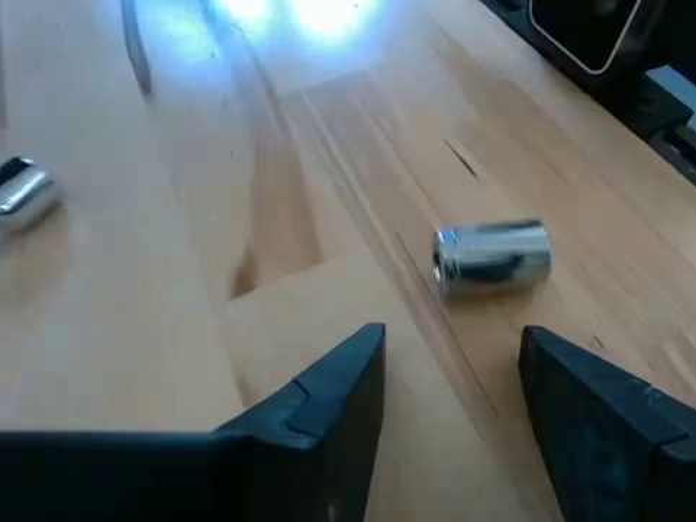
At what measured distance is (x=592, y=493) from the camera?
6.7cm

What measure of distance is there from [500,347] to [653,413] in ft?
0.166

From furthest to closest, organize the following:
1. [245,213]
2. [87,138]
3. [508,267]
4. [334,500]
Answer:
[87,138] → [245,213] → [508,267] → [334,500]

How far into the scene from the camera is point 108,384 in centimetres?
11.5

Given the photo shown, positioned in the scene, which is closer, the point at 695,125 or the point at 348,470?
the point at 348,470

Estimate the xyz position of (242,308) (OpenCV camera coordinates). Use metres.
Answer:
(-0.027, 0.012, 0.123)

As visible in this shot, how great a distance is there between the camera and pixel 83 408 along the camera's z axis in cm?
11.3

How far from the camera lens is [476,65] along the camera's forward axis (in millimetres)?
173

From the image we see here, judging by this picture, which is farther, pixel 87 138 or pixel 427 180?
pixel 87 138

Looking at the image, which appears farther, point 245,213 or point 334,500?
point 245,213

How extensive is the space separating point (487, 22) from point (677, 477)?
7.41 inches

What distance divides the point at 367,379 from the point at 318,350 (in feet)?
0.112

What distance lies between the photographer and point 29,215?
144 millimetres

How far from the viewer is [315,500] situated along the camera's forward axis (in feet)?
0.187

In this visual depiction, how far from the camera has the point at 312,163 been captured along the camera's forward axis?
0.493 feet

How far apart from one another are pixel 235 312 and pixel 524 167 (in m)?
0.096

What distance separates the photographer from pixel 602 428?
0.064 metres

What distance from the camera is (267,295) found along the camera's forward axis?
0.409ft

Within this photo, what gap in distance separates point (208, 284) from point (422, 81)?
10.5cm

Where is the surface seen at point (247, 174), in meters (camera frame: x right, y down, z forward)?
(-0.031, -0.027, 0.150)

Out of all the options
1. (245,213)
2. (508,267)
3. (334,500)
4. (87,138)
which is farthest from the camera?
(87,138)

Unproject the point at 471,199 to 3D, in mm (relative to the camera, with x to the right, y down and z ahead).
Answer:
(37, -18, 137)

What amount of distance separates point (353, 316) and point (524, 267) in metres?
0.044
